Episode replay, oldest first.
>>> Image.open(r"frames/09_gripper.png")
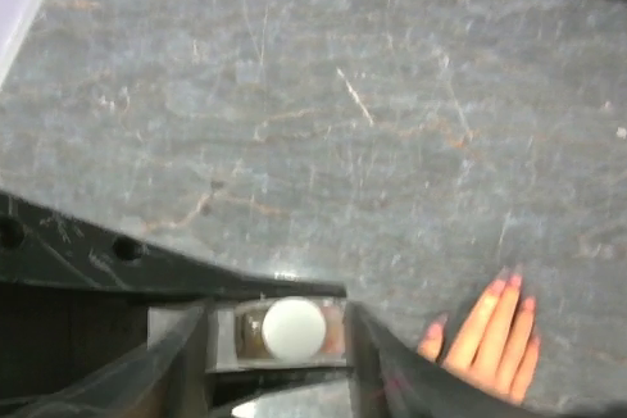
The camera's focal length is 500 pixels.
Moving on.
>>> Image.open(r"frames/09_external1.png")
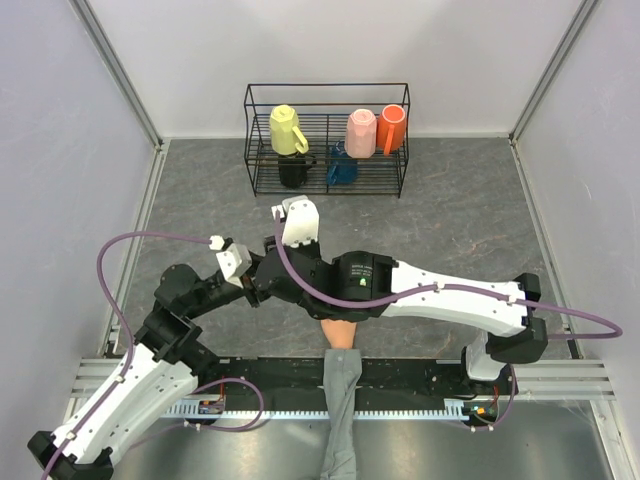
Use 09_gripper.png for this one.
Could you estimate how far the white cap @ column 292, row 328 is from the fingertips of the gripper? 2.6 centimetres.
